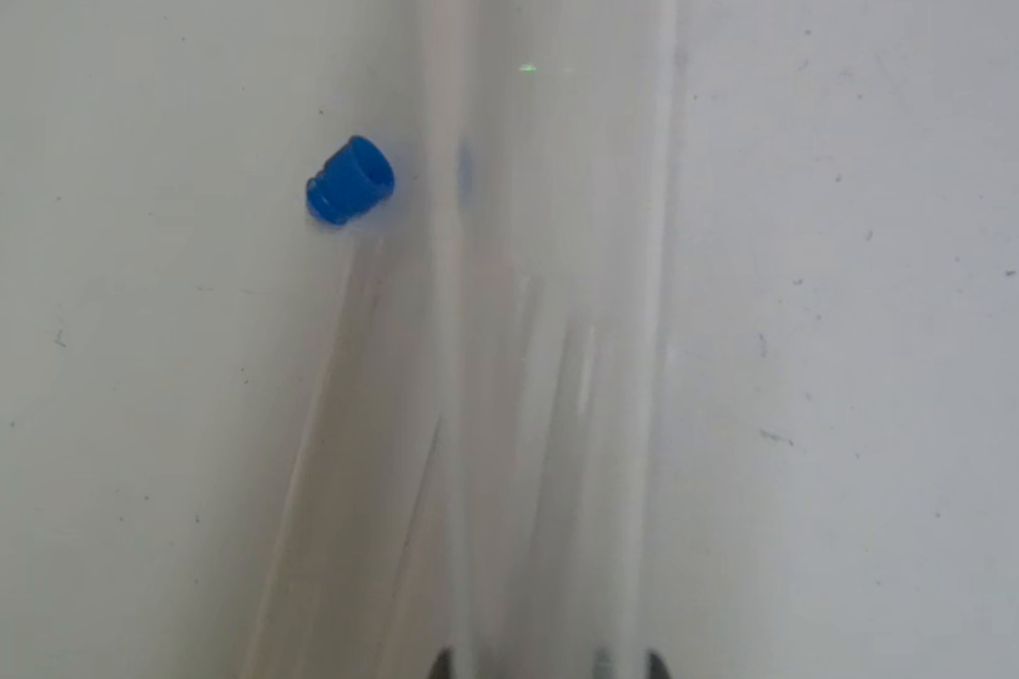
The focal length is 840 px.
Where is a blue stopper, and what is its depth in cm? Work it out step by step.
Pixel: (350, 184)
Edges: (314, 218), (385, 155)
Size in the image = √((385 - 314)² + (218 - 155)²) = 95 px
Real size ≈ 2.3 cm
Depth = focal length × real size / size in the image = 840 × 2.3 / 95 = 20.3 cm
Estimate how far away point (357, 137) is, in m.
0.216
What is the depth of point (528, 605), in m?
0.188
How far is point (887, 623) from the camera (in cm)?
16.5
